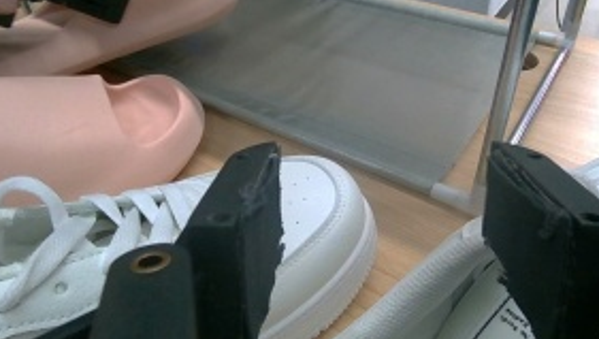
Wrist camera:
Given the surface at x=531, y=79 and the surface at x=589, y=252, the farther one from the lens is the surface at x=531, y=79.
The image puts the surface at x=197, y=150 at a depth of 35 cm.
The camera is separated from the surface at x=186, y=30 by 40 cm.
